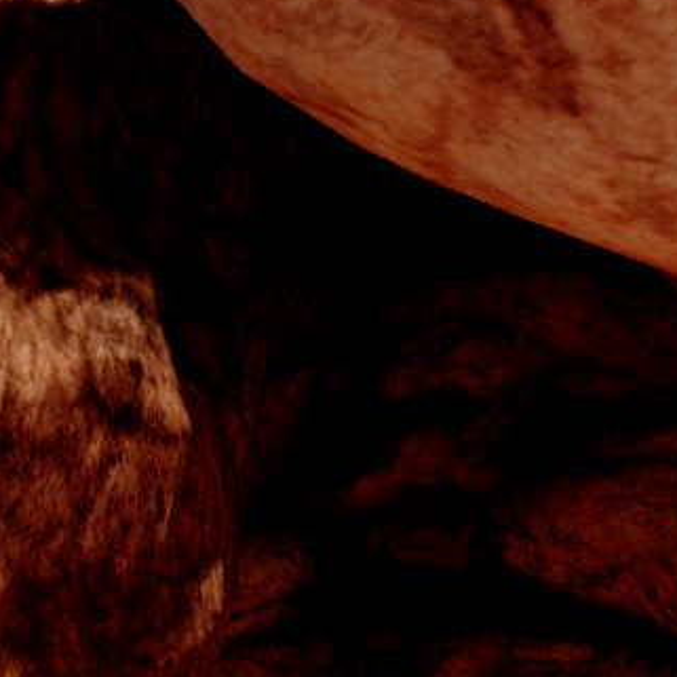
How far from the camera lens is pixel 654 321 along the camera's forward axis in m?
8.89

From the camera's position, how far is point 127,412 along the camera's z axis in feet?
20.3

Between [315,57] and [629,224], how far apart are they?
205 cm

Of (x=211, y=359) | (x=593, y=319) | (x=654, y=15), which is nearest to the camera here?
(x=654, y=15)

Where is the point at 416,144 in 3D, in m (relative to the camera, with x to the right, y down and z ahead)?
(0.49, -1.30, 4.43)

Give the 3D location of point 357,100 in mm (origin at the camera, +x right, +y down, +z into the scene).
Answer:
(113, -1560, 4261)

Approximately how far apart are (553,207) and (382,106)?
3.83 ft

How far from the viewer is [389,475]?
10697 mm

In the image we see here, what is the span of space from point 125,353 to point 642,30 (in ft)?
16.3

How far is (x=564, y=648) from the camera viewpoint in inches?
334

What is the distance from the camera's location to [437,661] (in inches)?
385

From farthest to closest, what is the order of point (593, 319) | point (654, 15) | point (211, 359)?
point (593, 319), point (211, 359), point (654, 15)

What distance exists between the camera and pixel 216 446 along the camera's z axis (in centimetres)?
794

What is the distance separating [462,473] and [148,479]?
187 inches

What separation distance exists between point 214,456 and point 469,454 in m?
3.64

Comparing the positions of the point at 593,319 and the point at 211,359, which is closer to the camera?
the point at 211,359

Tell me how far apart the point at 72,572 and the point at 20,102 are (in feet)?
12.9

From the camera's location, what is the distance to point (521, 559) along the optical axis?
342 inches

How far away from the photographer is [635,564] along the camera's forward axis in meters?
8.02

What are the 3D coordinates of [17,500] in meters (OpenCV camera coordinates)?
(-2.42, 1.20, 5.02)

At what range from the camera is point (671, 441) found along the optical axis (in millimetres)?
8335

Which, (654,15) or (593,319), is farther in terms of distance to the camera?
(593,319)
